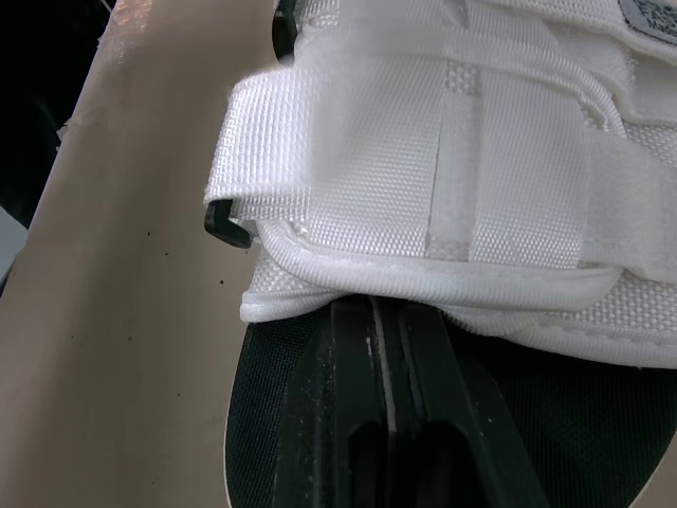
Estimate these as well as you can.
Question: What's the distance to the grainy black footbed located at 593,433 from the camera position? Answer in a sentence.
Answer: Relative to the camera, the grainy black footbed located at 593,433 sits at a depth of 0.082 meters.

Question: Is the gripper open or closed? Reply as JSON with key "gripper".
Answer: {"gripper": "closed"}

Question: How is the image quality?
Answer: The lighting is uneven, with bright white fabric and deep shadows at the bottom, and some patches look hazy or blurred.

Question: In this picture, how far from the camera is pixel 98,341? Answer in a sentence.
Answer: From where the picture was taken, pixel 98,341 is about 0.127 meters away.

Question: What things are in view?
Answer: A white woven item with straps and black plastic loops, a black textured surface beneath it, black gripper jaws, and a beige tabletop with dark specks.

